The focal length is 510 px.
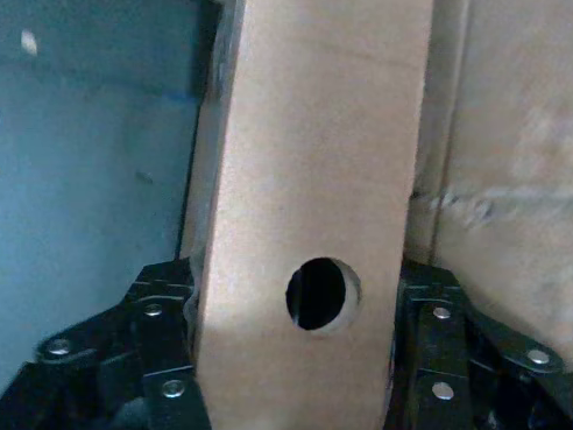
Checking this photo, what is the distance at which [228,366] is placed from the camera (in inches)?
4.64

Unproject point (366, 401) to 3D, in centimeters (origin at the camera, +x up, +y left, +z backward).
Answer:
(-4.6, -2.0, -12.5)

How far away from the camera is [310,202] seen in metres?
0.124

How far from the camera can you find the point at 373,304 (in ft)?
0.415

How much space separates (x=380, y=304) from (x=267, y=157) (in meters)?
0.046

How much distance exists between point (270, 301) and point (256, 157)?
0.113ft

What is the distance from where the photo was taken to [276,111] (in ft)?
0.406

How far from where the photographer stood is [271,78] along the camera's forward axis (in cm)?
12.4

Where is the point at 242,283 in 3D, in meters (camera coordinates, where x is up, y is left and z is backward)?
(-0.016, 0.010, -0.120)

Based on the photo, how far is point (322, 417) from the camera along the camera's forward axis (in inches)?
4.80

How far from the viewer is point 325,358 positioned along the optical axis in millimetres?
123

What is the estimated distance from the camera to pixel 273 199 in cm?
12.2

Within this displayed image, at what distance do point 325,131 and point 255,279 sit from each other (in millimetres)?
40

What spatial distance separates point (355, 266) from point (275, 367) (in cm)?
3.1

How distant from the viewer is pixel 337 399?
0.123 meters

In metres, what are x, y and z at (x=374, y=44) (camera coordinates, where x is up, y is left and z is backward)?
(0.043, -0.022, -0.130)
